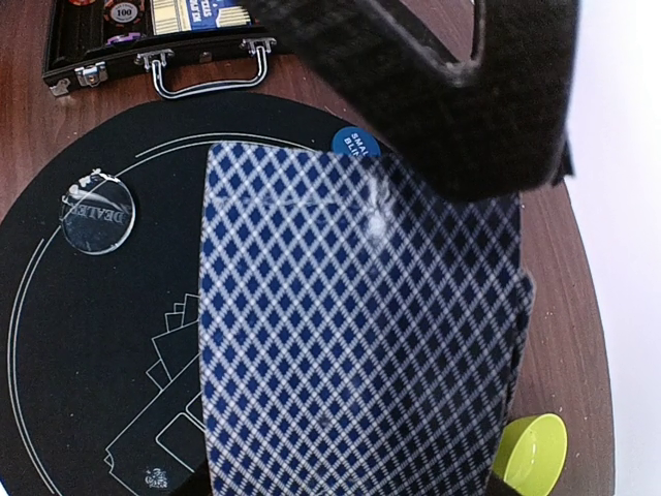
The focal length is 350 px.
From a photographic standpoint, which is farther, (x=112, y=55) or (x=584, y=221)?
(x=584, y=221)

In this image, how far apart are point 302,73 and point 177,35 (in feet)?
0.420

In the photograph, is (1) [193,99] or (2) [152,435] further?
(1) [193,99]

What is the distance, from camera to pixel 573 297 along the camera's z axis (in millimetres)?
416

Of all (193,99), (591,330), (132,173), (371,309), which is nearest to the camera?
(371,309)

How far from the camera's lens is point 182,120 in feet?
0.860

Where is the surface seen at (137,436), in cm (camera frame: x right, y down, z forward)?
(-14.5, 14.1, 20.4)

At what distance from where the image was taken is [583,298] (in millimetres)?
426

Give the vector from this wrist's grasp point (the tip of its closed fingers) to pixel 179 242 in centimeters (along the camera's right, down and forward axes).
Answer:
(-11.8, -5.7, 15.3)

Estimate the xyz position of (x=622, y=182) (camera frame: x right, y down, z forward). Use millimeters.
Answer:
(412, -90, 380)

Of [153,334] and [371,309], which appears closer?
[371,309]

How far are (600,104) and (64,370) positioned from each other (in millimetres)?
677

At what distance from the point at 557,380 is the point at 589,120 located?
0.373m

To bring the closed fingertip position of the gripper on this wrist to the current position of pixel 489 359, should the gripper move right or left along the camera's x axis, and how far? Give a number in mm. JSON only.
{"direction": "right", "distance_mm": 26}

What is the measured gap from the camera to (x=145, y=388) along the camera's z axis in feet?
0.704

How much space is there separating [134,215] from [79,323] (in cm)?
9.2

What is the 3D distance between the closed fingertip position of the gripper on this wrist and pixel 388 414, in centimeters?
4.2

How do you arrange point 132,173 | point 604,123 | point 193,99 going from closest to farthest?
point 132,173 → point 193,99 → point 604,123

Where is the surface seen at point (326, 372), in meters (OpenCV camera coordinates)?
(-0.001, 0.022, 0.059)

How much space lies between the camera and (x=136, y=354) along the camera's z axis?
0.714 feet

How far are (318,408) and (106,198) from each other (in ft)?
0.812

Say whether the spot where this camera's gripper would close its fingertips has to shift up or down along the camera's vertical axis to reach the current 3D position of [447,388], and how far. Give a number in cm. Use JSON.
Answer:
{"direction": "up", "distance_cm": 2.9}

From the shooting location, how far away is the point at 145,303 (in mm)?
228

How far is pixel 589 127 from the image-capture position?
40.4cm

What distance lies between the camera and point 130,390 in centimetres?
21.0

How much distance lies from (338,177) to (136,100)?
282 mm

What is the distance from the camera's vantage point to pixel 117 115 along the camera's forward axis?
0.791 ft
